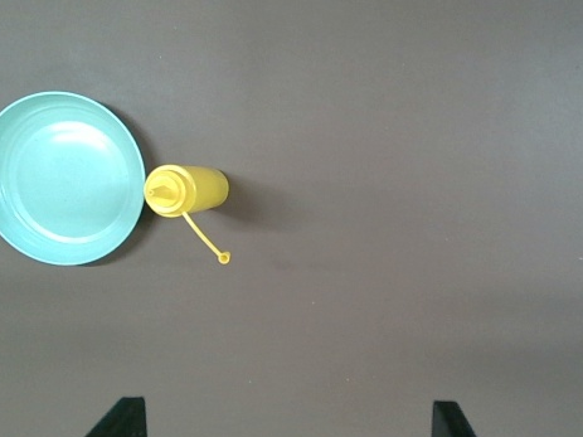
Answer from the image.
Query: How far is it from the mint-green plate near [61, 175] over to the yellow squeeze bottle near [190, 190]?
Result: 23.9cm
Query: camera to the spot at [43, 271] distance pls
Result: 61.9cm
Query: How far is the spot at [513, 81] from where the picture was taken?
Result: 53.9cm
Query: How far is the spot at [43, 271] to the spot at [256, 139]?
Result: 31.1cm
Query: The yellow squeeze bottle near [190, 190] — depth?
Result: 44.6cm
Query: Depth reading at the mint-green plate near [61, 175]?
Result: 59.8cm
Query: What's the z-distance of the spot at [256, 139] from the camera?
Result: 57.5cm
